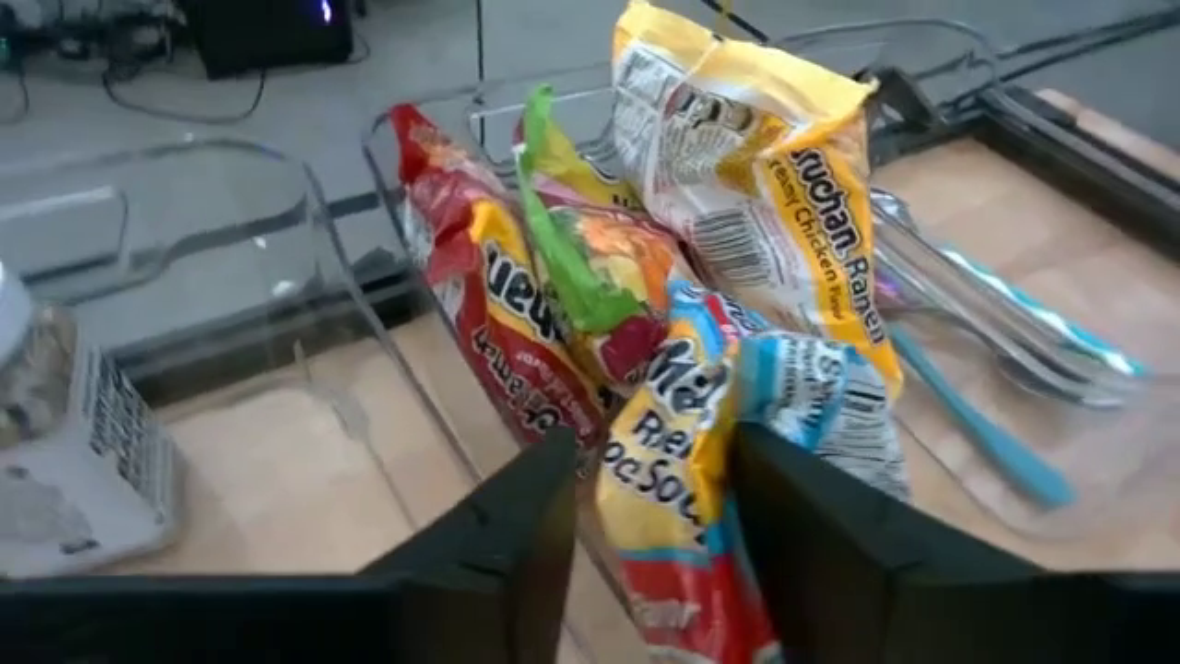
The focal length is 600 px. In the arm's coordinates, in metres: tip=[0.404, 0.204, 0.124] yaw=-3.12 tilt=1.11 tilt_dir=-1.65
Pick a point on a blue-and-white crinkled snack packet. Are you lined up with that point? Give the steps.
Blue-and-white crinkled snack packet: pixel (810, 399)
Where the gripper would land, going straight down: (650, 442)
Gap right in the picture: about 0.024 m
Gap up in the picture: about 0.001 m
Picture right, in the arm's axes = (cos(yaw), sin(yaw)) = (cos(-3.12), sin(-3.12)) = (-1.000, -0.022)
Picture up, in the arm's axes = (-sin(yaw), cos(yaw)) = (0.022, -1.000)
Move = gap right * picture right + gap up * picture up = 0.024 * (-1.000, -0.022) + 0.001 * (0.022, -1.000) = (-0.024, -0.002) m
Target = tip + move = (0.404, 0.204) + (-0.024, -0.002) = (0.380, 0.202) m
Length of the move = sqrt((-0.024)^2 + (-0.002)^2) = 0.024 m
Lined up (within 0.02 m)? 0.024 >= 0.02, so no
